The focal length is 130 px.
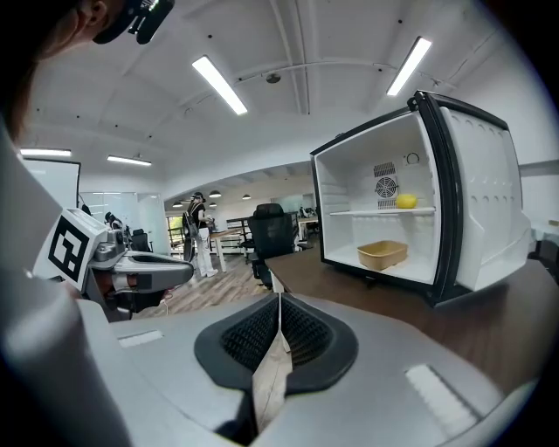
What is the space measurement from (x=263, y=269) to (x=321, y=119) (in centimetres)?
357.3

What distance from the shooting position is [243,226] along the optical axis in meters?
3.243

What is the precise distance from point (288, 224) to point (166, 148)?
4.255 m

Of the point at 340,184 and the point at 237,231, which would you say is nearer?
the point at 340,184

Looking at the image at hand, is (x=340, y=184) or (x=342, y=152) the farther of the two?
(x=340, y=184)

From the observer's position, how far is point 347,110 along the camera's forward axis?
98.66 inches

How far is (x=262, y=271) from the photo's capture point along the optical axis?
4.093ft

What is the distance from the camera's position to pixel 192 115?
2098 millimetres

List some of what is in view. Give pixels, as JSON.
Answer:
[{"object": "container", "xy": [383, 254]}]

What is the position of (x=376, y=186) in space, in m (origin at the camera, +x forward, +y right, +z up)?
(0.479, 0.412, 0.163)

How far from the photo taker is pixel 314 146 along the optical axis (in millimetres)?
2838

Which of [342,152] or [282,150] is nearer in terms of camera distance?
[342,152]

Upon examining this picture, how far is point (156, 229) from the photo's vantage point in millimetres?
3629

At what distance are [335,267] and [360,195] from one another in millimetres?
347

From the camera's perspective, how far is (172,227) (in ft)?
13.923

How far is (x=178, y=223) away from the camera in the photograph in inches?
172.14

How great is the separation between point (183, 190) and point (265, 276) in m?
3.961

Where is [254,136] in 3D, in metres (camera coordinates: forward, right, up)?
(2.929, -0.625, 2.209)
